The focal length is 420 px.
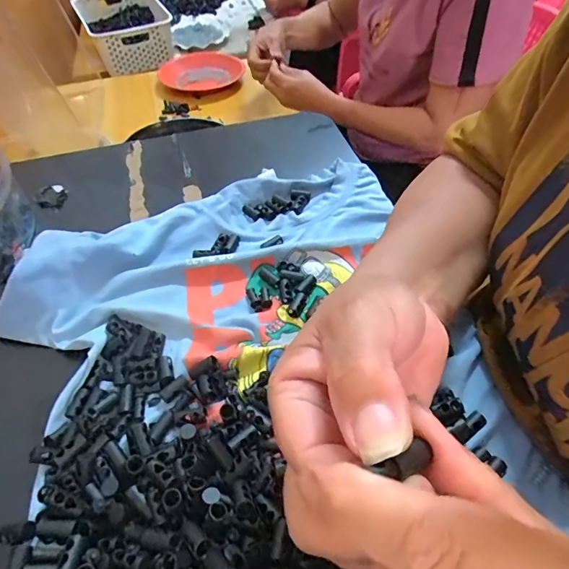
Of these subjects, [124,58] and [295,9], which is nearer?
[124,58]

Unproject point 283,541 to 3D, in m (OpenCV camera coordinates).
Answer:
(0.000, 0.118, 0.192)

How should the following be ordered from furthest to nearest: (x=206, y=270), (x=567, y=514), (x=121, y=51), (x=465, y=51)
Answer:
1. (x=121, y=51)
2. (x=465, y=51)
3. (x=206, y=270)
4. (x=567, y=514)

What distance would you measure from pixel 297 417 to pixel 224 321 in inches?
6.11

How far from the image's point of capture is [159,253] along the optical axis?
0.336 meters

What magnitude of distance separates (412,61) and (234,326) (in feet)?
2.141

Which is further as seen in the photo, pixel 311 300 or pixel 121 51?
pixel 121 51

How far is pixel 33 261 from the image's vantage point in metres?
0.288

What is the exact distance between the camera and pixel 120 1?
1.238m

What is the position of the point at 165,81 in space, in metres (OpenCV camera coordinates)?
(-0.282, -0.482, 0.996)

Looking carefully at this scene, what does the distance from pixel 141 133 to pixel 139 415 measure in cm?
58.6

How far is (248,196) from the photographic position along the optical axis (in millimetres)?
373

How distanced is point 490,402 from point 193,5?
1.557 meters

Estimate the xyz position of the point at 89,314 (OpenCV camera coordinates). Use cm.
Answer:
(-13.5, 2.1, 29.1)

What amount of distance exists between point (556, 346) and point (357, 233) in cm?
17.6

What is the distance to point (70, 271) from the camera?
0.295 m

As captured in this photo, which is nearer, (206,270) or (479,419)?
(479,419)

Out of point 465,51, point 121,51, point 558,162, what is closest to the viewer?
point 558,162

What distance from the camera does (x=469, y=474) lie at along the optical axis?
0.121 meters

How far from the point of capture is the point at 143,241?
331 mm

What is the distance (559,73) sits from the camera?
9.29 inches

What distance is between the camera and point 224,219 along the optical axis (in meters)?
0.354

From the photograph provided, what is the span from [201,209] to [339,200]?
12.2cm
